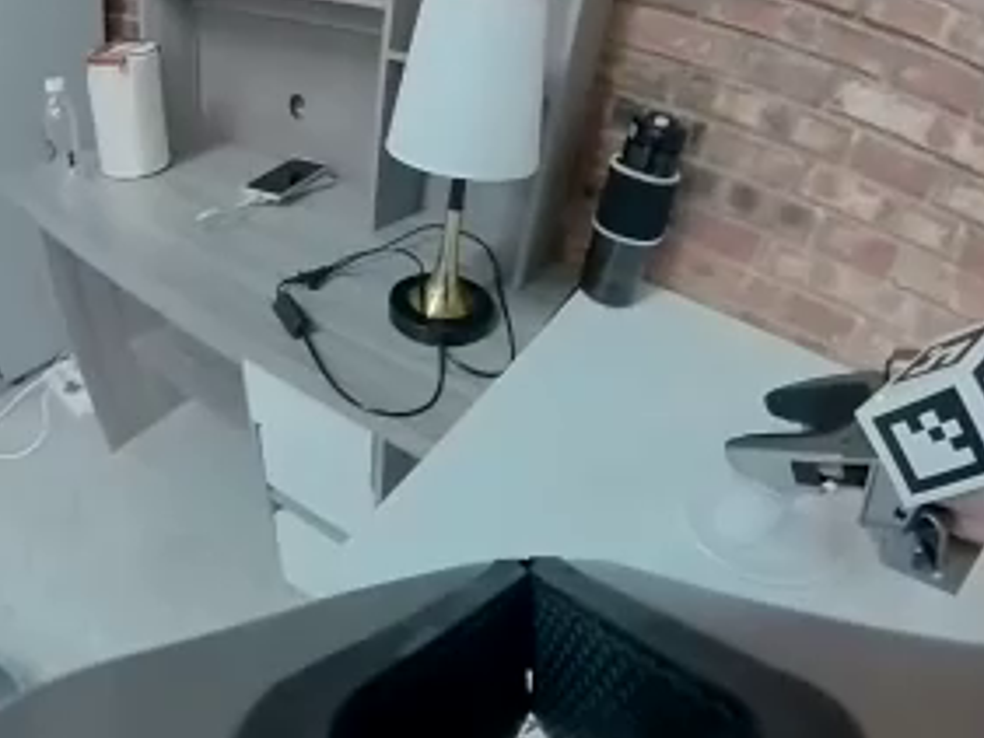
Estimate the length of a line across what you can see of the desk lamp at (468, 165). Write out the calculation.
Physical size ~ 12.8 cm
Endpoints: (395, 154), (526, 174)
Size in the image = sqrt((526 - 395)**2 + (174 - 154)**2) = 133 px
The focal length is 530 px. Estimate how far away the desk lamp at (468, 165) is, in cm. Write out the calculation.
Depth = focal length * physical size / size in the image = 530 * 12.8 / 133 = 51.0 cm
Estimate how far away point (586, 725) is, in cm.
8.1
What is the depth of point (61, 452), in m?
1.06
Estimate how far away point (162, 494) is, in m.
1.06
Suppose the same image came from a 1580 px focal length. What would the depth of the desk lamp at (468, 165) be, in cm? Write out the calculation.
Depth = focal length * physical size / size in the image = 1580 * 12.8 / 133 = 152.1 cm
